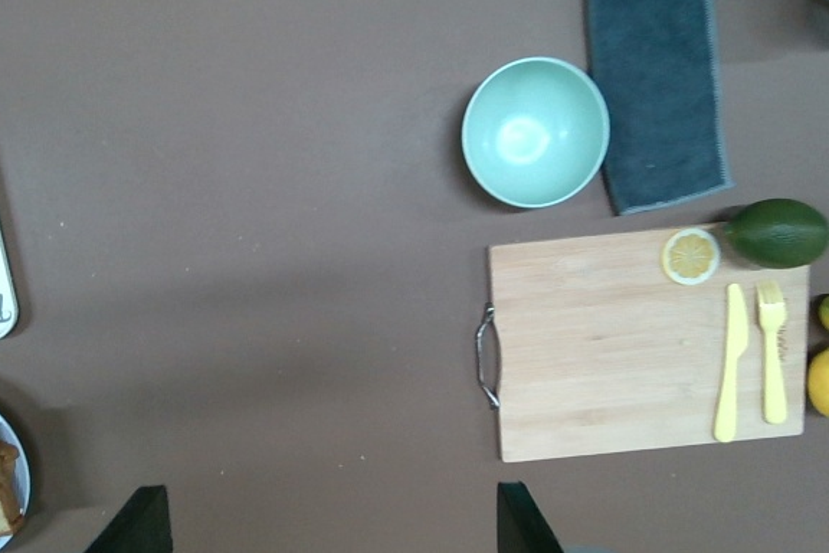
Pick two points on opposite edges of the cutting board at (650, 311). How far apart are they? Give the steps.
Real size ≈ 23.6 cm
Opposite edges: (643, 232), (662, 447)
Size in the image = √((662 - 643)² + (447 - 232)²) = 216 px
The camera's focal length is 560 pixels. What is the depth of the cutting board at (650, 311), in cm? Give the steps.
Depth = focal length × real size / size in the image = 560 × 23.6 / 216 = 61.2 cm
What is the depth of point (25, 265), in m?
0.577
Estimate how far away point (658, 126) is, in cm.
55.2
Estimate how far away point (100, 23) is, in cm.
53.8
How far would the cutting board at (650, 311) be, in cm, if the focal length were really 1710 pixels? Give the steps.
Depth = focal length × real size / size in the image = 1710 × 23.6 / 216 = 186.8 cm
